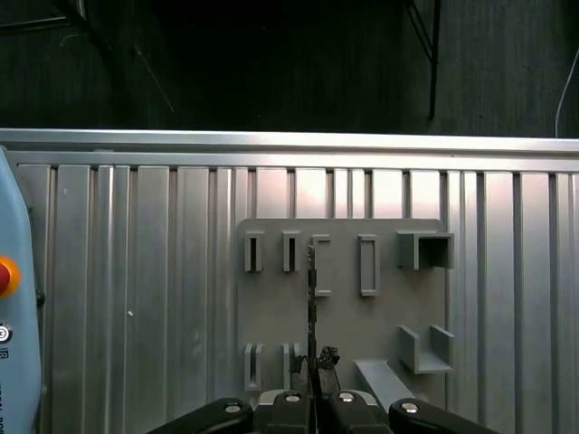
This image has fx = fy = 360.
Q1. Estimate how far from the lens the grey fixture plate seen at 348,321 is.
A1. 35.3 centimetres

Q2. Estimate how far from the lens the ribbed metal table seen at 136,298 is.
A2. 35.1 centimetres

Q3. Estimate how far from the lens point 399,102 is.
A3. 117.8 centimetres

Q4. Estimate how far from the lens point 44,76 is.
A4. 117.3 centimetres

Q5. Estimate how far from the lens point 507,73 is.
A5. 120.5 centimetres

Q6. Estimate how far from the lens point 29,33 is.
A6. 117.6 centimetres

